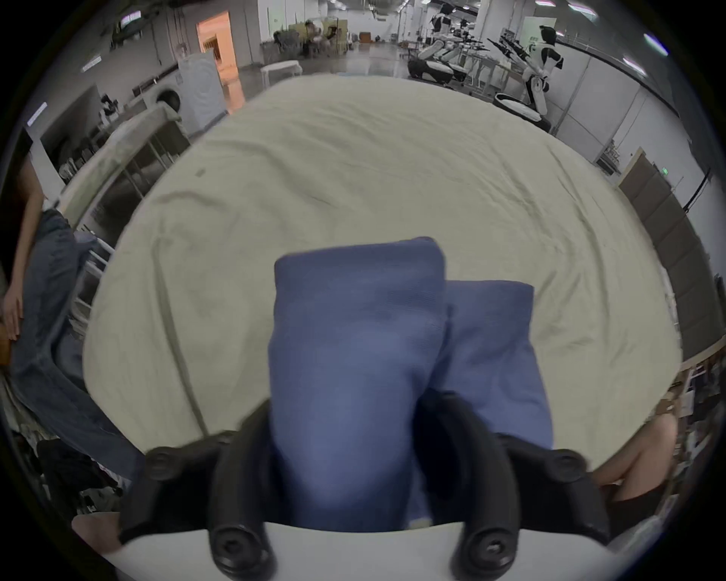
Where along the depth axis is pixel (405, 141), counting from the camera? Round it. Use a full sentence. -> Relative to the camera, pixel (405, 141) sits at a depth of 0.29 m.
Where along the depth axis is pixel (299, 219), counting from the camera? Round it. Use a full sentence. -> Relative to the camera, pixel (299, 219) sits at a depth of 0.20 m.
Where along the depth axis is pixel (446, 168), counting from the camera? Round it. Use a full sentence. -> Relative to the camera, pixel (446, 168) sits at a depth of 0.27 m.
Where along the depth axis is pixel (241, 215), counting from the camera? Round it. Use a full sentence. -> Relative to the camera, pixel (241, 215) sits at a depth of 0.20 m.
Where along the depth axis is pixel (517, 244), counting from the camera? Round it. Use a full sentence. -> Relative to the camera, pixel (517, 244) sits at a depth of 0.22 m.
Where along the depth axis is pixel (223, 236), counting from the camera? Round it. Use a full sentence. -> Relative to the camera, pixel (223, 236) sits at a depth of 0.19 m.
